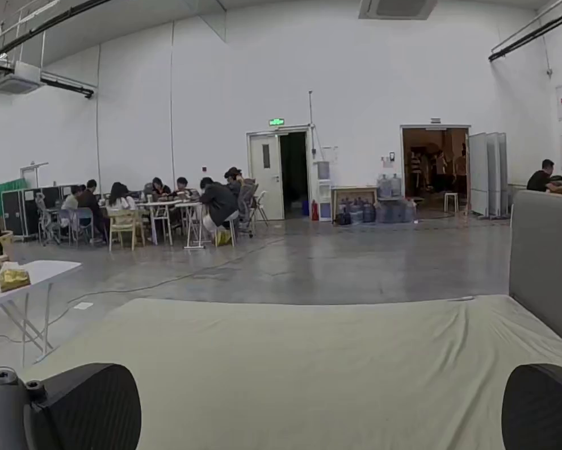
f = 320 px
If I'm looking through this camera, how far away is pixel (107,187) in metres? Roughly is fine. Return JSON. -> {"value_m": 7.9}
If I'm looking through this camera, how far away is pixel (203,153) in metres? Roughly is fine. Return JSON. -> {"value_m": 7.3}
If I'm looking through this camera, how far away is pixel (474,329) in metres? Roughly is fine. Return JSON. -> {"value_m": 1.0}
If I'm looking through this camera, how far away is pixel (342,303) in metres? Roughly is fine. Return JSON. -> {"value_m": 2.7}
